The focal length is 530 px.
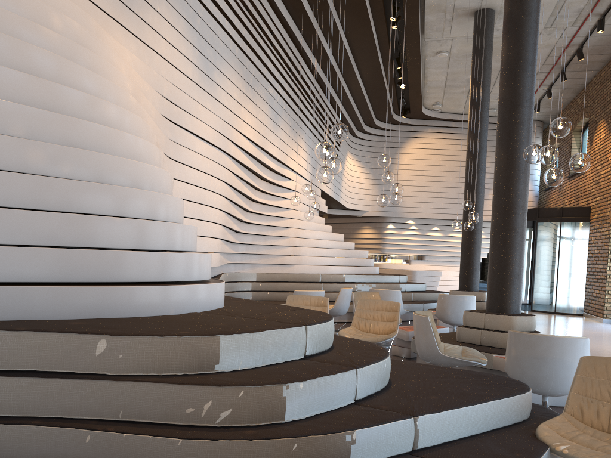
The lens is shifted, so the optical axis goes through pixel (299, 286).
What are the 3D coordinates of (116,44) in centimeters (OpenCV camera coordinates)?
(-142, -187, 407)

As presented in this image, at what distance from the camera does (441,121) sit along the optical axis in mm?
17546

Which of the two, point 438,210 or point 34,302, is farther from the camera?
point 438,210

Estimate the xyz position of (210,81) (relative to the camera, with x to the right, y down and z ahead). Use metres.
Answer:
(-1.01, -2.32, 5.99)

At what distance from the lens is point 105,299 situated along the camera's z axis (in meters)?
2.62

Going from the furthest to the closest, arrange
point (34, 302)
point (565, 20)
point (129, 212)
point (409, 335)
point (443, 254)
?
point (443, 254), point (565, 20), point (409, 335), point (129, 212), point (34, 302)

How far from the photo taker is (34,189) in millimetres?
2618

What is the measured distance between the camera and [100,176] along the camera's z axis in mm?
2945

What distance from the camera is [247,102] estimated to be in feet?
23.8

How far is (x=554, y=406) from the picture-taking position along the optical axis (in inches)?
187

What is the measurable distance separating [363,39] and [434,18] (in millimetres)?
1450

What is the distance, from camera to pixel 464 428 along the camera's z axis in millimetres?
2627

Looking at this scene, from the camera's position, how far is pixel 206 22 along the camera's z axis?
5.81 meters

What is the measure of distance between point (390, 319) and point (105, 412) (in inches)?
177

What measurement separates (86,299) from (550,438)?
7.96 ft

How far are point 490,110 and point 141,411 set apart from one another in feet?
56.2

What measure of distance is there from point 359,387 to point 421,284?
9784mm

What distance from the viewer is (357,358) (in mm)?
2797

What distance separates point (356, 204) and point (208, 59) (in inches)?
477

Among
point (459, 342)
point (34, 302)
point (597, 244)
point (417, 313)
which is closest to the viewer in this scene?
point (34, 302)

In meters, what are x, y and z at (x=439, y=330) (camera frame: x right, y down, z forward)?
(1.87, 0.60, 7.03)

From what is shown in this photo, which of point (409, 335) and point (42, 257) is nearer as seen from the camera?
point (42, 257)

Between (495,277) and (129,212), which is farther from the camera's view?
(495,277)
